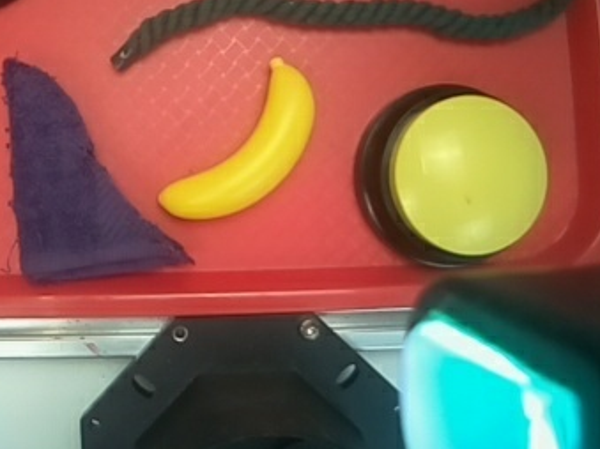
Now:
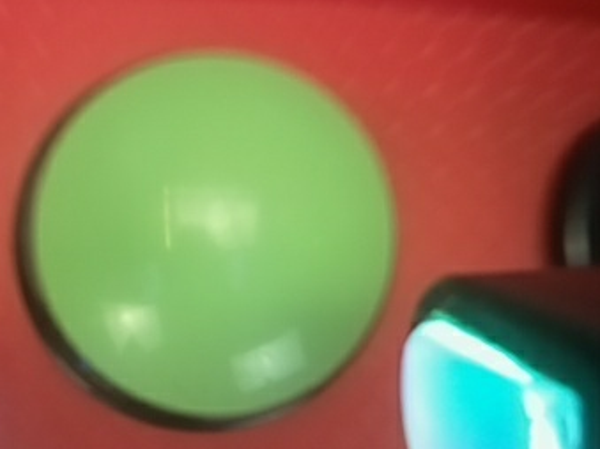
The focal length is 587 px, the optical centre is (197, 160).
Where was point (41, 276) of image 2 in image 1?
out of view
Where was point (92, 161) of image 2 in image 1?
out of view
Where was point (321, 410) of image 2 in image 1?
out of view
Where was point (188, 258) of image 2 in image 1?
out of view
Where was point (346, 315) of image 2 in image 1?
out of view
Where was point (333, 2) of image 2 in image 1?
out of view
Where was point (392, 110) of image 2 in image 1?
out of view
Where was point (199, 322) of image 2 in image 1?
out of view
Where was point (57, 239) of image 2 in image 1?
out of view
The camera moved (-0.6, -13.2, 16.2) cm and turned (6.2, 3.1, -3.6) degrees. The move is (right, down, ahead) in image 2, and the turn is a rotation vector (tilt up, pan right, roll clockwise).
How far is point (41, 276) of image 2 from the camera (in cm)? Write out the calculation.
Same point in image 1: out of view, so can't triangulate
Estimated depth ≈ 10.9 cm
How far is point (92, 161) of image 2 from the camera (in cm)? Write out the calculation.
Same point in image 1: out of view, so can't triangulate
Estimated depth ≈ 11.5 cm
